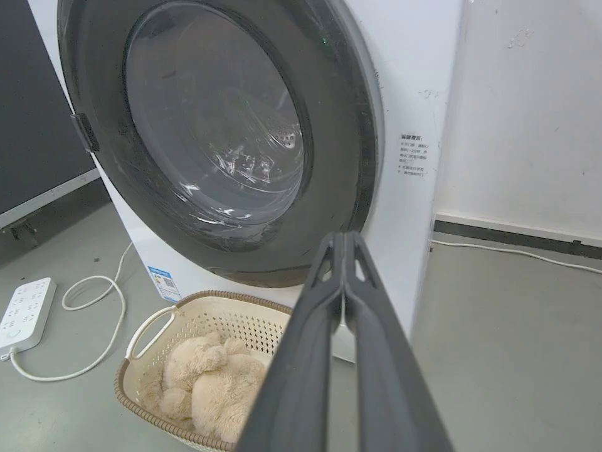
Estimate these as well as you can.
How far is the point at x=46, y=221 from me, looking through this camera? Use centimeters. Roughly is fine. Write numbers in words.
one hundred thirty-two centimetres
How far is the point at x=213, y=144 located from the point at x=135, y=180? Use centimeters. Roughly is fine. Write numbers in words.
fifteen centimetres
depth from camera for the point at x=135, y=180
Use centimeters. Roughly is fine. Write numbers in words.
fifty-four centimetres
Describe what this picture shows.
A gripper points toward a white front-loading washing machine with a round dark-rimmed door, with a basket holding a fluffy beige item and a white power strip on the grey floor.
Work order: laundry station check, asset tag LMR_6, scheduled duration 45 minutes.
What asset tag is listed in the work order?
The asset tag listed is LMR_6.
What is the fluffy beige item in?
It is in the cream basket with the brown rim.
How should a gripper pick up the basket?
Grip it firmly by the rim or a handle and lift it slowly, keeping it level so nothing falls out.
